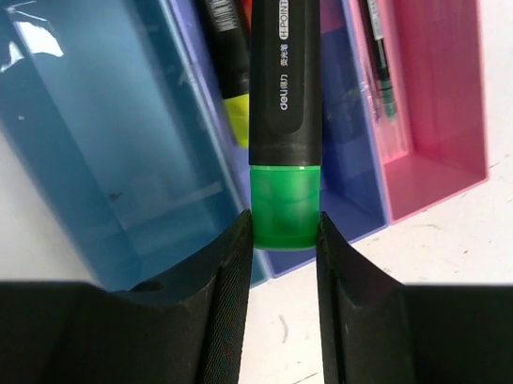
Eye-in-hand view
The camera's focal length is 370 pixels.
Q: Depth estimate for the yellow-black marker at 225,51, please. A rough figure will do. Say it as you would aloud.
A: eight inches
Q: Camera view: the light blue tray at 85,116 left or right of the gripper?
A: left
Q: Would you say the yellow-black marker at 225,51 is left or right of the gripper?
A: left
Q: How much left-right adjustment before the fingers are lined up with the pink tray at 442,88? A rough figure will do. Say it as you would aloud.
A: right: four inches
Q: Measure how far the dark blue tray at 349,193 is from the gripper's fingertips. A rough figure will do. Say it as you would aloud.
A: four inches
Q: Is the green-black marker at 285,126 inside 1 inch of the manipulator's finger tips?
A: nope
